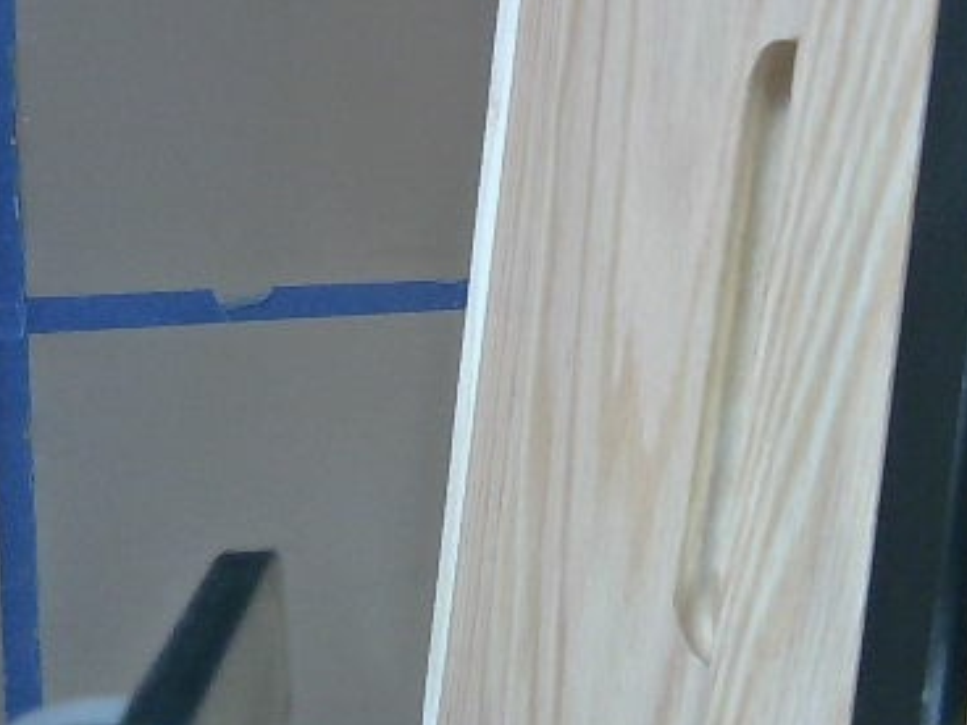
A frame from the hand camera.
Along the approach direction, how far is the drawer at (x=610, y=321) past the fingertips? Close to 13.6 cm.
